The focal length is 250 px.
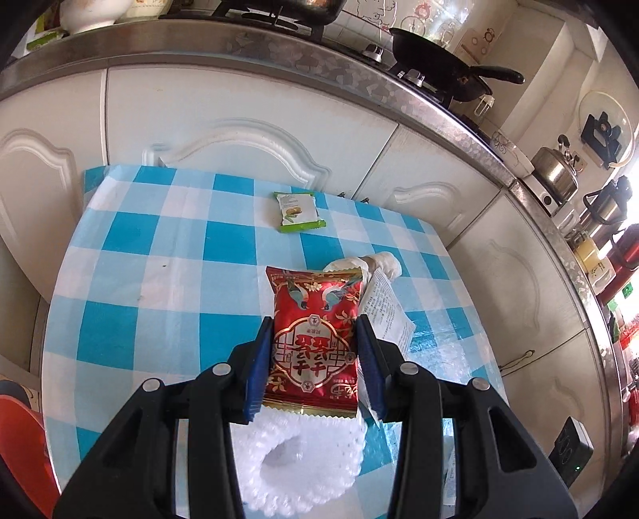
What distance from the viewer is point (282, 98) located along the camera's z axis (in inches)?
9.87

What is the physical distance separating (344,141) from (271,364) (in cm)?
32.0

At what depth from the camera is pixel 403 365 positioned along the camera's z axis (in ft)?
0.257

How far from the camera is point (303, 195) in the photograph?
31.0cm

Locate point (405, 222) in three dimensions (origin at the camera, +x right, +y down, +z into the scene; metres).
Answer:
(0.174, -0.074, 0.449)

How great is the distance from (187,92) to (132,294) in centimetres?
23.0

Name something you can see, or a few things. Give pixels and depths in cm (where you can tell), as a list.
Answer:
- small green-and-white wrapper (298, 210): 29.3 cm
- white foam net sleeve (304, 463)
- shiny red foil snack packet (316, 331): 11.1 cm
- printed white pouch (389, 315): 23.9 cm
- glossy blue-and-white checked tablecloth (132, 288): 17.3 cm

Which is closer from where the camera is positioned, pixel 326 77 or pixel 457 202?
pixel 326 77

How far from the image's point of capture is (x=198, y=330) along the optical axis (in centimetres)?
18.3

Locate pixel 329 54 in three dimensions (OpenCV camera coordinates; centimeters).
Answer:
(1.5, -22.2, 19.3)

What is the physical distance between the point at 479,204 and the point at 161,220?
2.241ft

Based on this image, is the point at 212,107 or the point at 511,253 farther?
the point at 511,253

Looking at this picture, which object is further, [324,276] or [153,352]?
[153,352]

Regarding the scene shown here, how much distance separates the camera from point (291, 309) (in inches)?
4.58

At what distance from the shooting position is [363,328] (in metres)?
0.107

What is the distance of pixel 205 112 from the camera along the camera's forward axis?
23.7cm

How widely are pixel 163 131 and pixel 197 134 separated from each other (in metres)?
0.049

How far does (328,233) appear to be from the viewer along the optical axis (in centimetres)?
32.9
